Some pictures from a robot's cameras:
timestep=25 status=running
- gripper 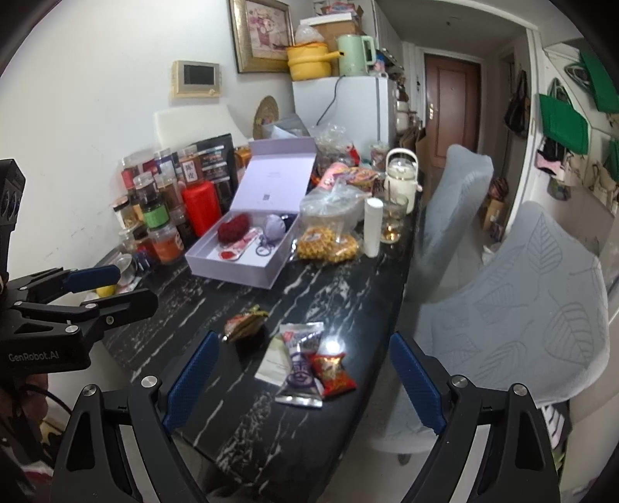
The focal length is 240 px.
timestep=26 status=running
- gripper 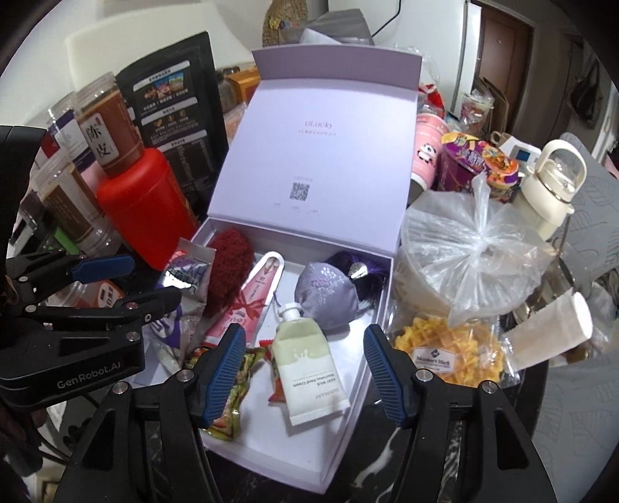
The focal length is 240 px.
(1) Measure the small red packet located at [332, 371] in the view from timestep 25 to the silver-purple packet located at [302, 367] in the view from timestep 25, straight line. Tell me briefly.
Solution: 4.2 cm or so.
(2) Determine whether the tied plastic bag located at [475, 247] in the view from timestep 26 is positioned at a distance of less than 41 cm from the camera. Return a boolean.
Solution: True
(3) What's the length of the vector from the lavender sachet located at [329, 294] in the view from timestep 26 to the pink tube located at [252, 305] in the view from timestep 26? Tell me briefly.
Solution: They're about 9.5 cm apart.
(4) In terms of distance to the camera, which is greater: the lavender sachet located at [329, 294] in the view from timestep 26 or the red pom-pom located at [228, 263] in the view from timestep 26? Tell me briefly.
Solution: It's the red pom-pom.
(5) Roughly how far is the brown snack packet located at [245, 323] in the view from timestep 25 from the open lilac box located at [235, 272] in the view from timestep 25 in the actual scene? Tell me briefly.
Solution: Roughly 16.5 cm.
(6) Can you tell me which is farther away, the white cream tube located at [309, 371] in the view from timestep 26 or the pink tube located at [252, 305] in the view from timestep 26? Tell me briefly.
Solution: the pink tube
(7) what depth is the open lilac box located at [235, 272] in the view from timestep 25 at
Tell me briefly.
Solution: Close to 48.7 cm.
